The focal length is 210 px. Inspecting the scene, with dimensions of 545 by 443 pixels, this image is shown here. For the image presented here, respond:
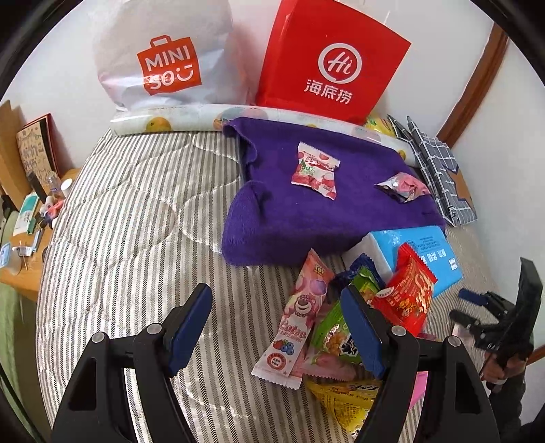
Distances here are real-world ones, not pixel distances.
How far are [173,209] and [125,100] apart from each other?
225 millimetres

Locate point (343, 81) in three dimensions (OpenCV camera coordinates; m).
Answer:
(0.131, -0.264, 0.316)

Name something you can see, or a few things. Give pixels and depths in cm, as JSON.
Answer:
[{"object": "long pink pack", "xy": [300, 318], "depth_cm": 15.3}, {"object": "purple cloth", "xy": [307, 212], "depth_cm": 25.0}, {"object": "bed", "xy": [129, 218], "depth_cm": 19.2}]

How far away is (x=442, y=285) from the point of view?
167 millimetres

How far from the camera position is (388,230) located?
18.8 centimetres

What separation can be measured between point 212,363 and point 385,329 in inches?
5.31

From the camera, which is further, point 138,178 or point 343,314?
point 138,178

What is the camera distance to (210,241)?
7.96 inches

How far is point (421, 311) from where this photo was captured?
0.11m

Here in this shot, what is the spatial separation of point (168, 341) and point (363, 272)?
13.7cm

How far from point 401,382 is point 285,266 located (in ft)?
0.55

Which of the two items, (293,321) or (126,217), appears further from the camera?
(126,217)

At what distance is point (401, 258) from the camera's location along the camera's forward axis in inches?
5.64

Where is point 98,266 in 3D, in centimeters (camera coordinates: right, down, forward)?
(-17.4, 4.1, 15.2)

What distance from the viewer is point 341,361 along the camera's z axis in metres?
0.13

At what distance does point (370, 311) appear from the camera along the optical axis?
8.1 cm

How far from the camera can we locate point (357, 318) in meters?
0.08

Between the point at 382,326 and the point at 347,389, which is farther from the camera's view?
the point at 347,389
